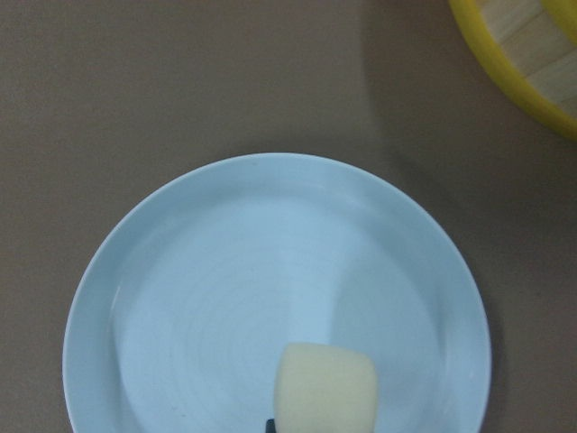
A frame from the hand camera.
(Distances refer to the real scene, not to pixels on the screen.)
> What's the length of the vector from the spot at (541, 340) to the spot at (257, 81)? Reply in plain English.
Straight line: 18.2 centimetres.
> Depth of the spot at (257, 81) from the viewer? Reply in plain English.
19.9 centimetres.
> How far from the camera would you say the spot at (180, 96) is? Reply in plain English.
19.9 centimetres.
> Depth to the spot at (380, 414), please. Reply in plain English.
Estimated at 19.6 centimetres.
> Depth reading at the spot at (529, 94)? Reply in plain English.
18.5 centimetres.
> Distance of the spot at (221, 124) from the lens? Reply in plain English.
19.9 centimetres or so.
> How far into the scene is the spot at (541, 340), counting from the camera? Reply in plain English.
Somewhere near 19.8 centimetres.
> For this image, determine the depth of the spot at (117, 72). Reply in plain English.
Around 19.9 centimetres.
